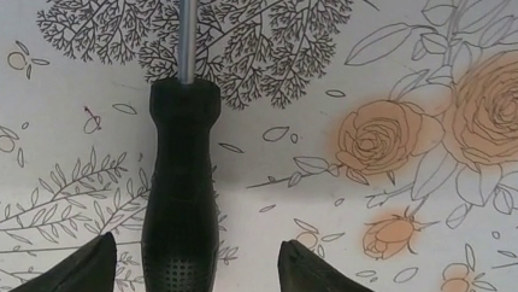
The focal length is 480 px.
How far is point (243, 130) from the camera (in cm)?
15.4
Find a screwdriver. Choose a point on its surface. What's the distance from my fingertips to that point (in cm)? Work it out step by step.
Where the fingertips would meet: at (195, 249), depth: about 14.9 cm
Screwdriver: at (180, 203), depth: about 14.3 cm
Ahead = object depth - fingertip depth = 14.3 - 14.9 = -0.6 cm
Right of the fingertips: about -0.5 cm
Down from the fingertips: about -1.5 cm
Total distance = sqrt(ahead^2 + right^2 + down^2) = sqrt((-0.6)^2 + (-0.5)^2 + (-1.5)^2) = 1.7 cm
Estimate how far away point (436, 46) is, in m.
0.141
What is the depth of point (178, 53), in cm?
14.3
